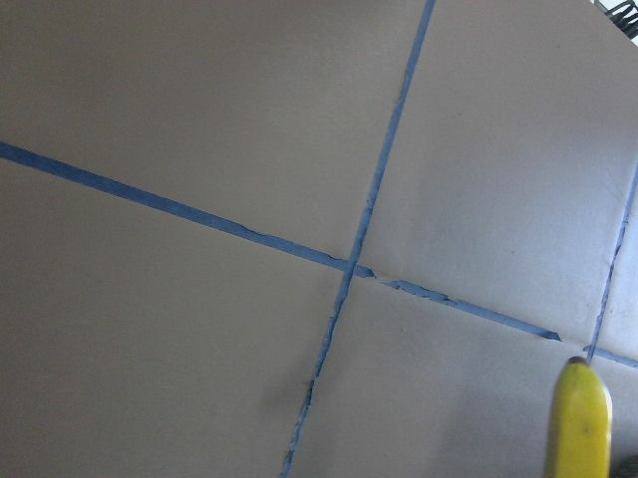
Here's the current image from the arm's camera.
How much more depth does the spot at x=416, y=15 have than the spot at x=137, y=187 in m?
The spot at x=416, y=15 is farther from the camera than the spot at x=137, y=187 by 0.106 metres.
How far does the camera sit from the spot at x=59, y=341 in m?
Along the camera's viewing axis, the spot at x=59, y=341 is 0.320 metres out.
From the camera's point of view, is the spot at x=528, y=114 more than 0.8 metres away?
No.
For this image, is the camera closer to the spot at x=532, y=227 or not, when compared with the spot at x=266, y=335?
No.
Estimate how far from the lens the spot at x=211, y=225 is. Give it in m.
From the viewpoint of this photo, the spot at x=211, y=225 is 0.365 metres away.
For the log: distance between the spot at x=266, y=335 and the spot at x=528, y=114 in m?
The segment joining the spot at x=266, y=335 and the spot at x=528, y=114 has a length of 0.384 metres.
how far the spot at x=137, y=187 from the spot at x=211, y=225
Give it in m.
The straight-line distance between the spot at x=137, y=187 and the spot at x=211, y=225 is 0.061 metres.
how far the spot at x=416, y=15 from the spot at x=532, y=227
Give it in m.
The direct distance between the spot at x=416, y=15 and the spot at x=532, y=227 works out to 0.271 metres.
